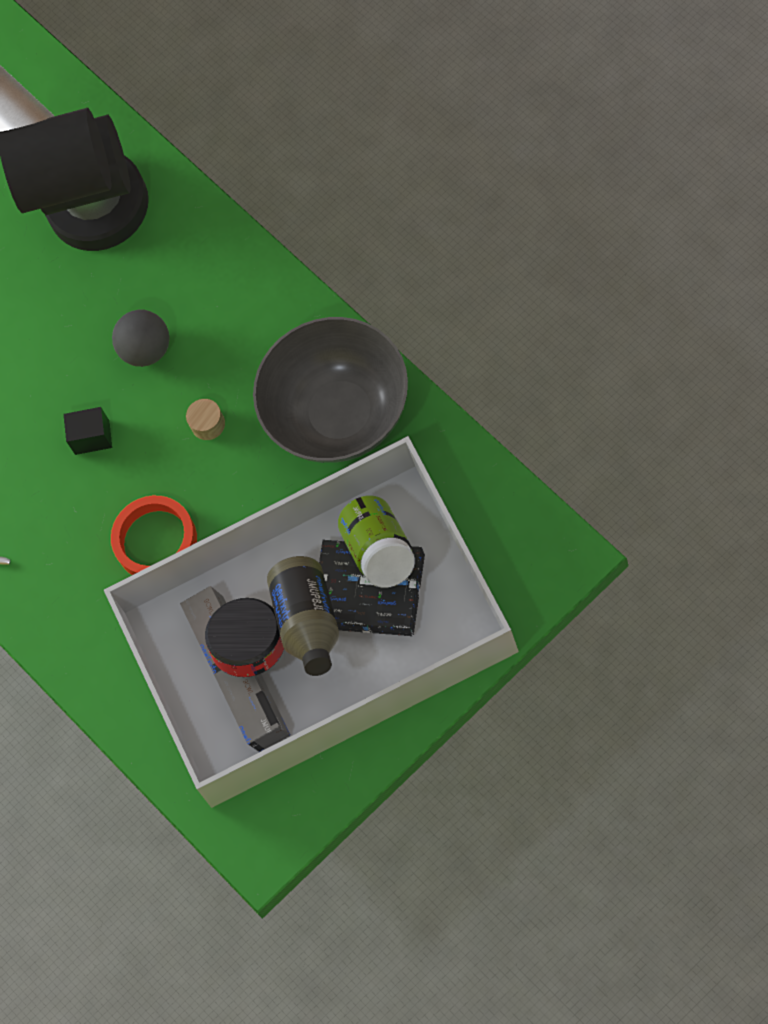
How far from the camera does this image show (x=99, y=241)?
11.417 ft

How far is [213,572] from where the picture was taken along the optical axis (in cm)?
332.7

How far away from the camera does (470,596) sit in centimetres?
326.8

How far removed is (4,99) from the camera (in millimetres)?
3277

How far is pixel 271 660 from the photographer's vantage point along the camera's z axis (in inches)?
125.92

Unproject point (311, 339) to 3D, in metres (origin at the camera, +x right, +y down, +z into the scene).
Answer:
(-0.083, -0.198, 3.371)

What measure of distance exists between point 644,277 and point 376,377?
86.0cm

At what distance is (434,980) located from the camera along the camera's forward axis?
149.89 inches

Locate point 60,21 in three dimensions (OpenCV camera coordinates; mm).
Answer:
(-490, -742, 4434)

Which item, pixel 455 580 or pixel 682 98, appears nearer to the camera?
pixel 455 580

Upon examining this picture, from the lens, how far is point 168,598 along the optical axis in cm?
332.4

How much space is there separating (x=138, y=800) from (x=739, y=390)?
0.997m

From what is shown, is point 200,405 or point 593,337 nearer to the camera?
point 200,405

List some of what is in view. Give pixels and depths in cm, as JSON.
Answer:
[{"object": "cylinder", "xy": [205, 419], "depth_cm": 337.1}, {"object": "can", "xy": [244, 637], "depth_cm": 319.7}]

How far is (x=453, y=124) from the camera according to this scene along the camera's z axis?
4.264 metres

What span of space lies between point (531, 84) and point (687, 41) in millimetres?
234

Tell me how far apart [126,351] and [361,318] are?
276mm
